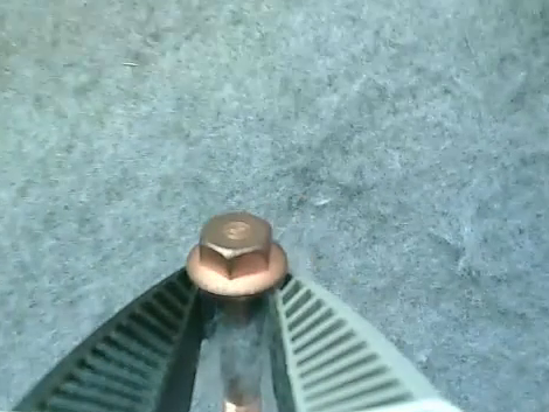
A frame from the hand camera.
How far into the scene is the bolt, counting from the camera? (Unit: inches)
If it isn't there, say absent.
It's about 4.1 in away.
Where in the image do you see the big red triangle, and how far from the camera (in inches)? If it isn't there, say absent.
absent
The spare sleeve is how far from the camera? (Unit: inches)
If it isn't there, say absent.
absent
